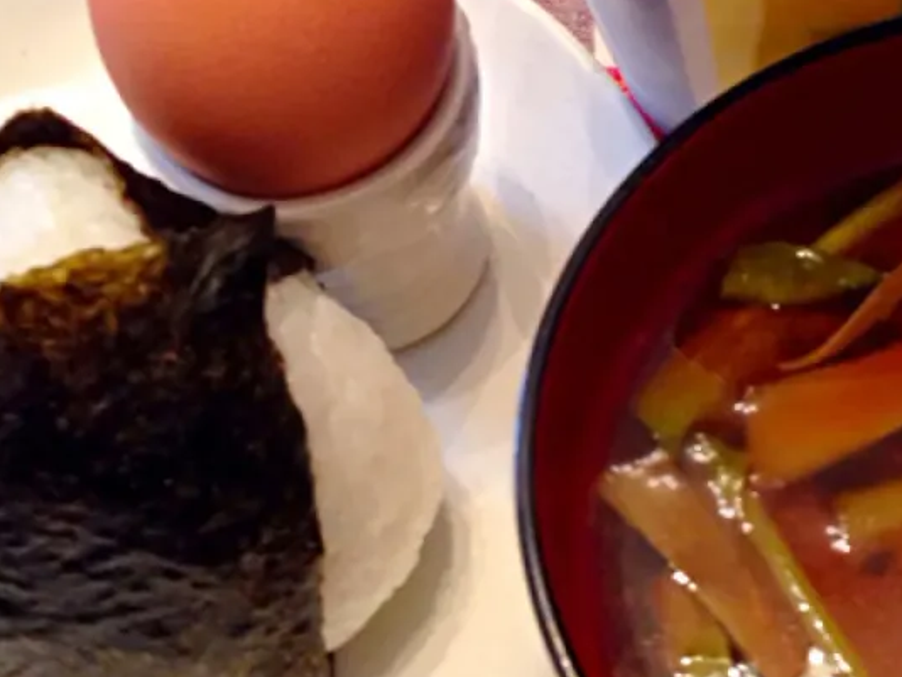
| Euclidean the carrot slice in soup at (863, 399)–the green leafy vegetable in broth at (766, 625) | 1.2in. |
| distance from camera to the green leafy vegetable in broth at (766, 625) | 10.5in. |
